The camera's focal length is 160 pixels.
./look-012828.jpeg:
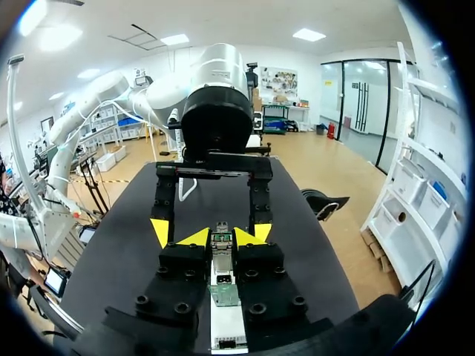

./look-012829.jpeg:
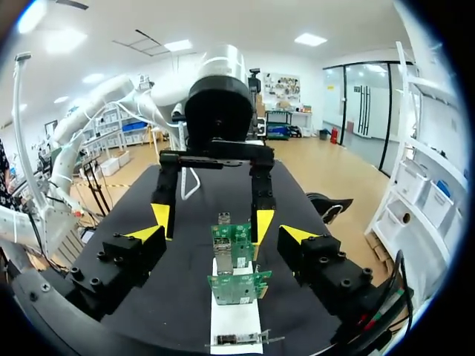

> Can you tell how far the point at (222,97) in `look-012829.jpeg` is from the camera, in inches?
5.0 in
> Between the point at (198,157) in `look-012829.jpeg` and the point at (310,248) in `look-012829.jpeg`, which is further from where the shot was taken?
the point at (198,157) in `look-012829.jpeg`
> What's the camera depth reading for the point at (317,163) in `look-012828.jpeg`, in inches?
90.1 in
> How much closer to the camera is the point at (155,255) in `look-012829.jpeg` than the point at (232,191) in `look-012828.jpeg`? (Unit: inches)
17.3 in
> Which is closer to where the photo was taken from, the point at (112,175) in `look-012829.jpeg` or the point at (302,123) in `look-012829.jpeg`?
the point at (112,175) in `look-012829.jpeg`
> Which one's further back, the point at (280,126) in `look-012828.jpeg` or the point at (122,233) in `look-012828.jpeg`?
the point at (280,126) in `look-012828.jpeg`
